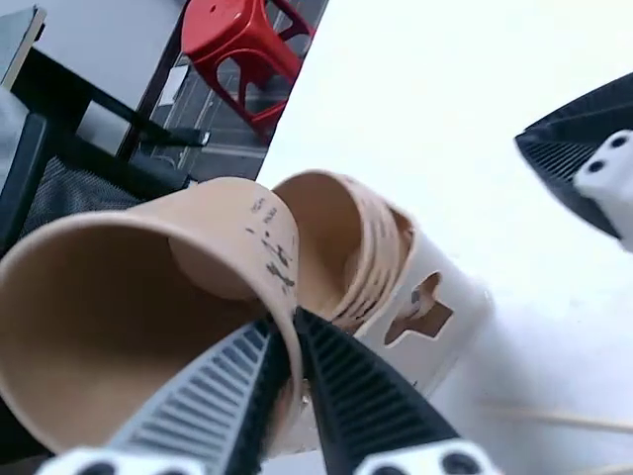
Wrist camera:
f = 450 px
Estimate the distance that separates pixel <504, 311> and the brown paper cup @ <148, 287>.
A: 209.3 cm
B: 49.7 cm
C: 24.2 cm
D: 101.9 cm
C
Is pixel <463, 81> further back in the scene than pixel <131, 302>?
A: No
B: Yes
B
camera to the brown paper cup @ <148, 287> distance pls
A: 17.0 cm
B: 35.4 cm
A
